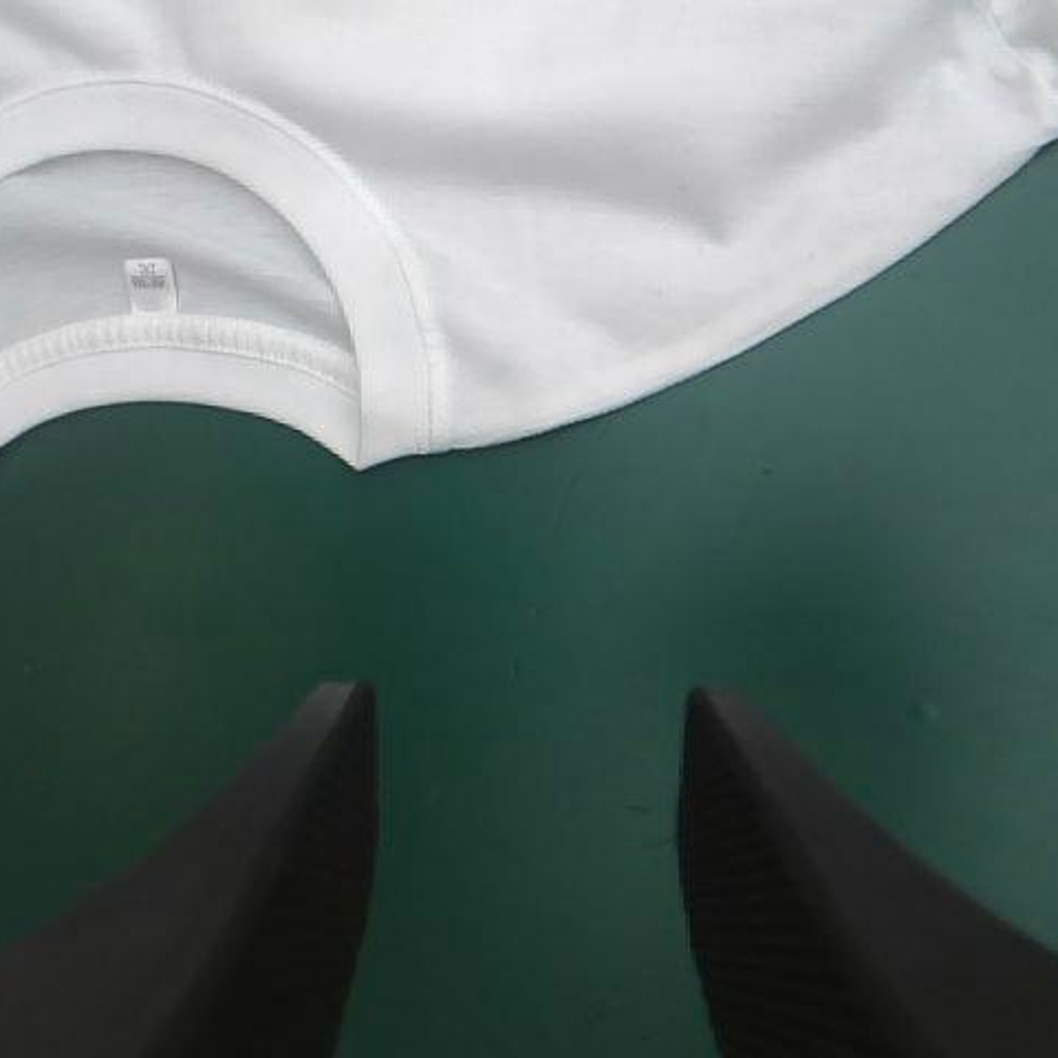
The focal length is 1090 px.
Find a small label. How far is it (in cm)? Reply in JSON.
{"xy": [153, 274], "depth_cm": 32.9}
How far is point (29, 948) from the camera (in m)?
0.07
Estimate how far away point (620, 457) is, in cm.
28.9
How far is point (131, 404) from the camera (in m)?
0.33
